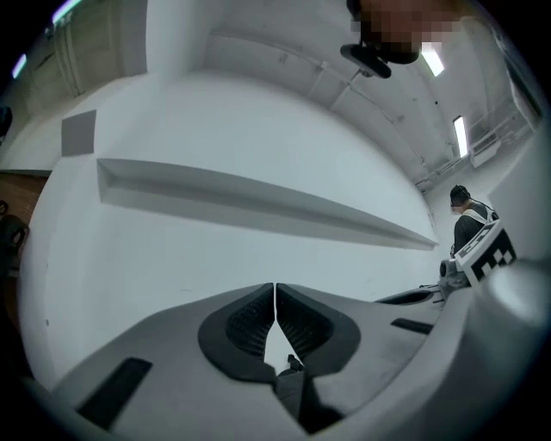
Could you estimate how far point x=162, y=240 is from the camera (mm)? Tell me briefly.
That's 442 mm.
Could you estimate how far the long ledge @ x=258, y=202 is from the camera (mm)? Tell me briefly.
That's 665 mm.
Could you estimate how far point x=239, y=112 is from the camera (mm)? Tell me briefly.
That's 670 mm.
